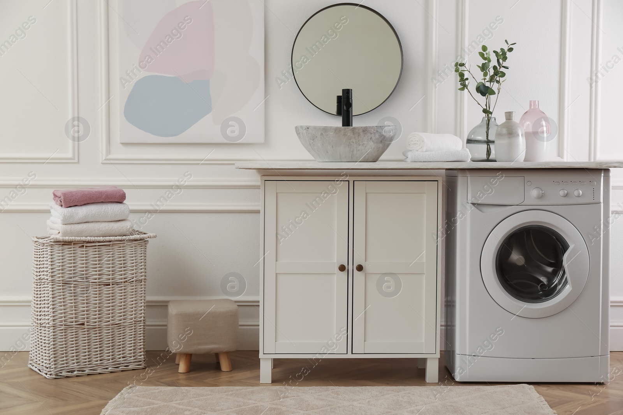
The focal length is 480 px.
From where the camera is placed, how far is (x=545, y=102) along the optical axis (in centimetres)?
243

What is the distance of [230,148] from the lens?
2.41 m

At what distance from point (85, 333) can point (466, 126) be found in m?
2.03

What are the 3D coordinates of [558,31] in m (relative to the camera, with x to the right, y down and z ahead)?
(1.26, -0.90, 2.42)

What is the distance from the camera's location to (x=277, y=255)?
193 cm

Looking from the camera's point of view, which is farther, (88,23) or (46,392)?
(88,23)

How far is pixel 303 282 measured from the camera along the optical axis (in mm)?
1937

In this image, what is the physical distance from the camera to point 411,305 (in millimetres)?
1945

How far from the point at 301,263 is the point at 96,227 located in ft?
2.89

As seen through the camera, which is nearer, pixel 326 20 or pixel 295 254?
pixel 295 254

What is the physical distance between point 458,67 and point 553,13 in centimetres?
58

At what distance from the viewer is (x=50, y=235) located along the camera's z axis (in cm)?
204

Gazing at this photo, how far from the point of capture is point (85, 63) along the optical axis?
238 cm

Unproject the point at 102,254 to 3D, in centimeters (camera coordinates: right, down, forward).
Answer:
(-89, 20, 203)

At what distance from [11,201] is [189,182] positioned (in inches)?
35.3

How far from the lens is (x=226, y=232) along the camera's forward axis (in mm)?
2434

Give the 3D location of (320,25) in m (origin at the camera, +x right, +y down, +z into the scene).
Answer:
(0.05, -0.90, 2.36)

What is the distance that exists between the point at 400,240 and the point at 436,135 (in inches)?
19.4

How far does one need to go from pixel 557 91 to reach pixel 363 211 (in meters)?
1.31

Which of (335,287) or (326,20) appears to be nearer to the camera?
(335,287)

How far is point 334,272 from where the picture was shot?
6.34 feet
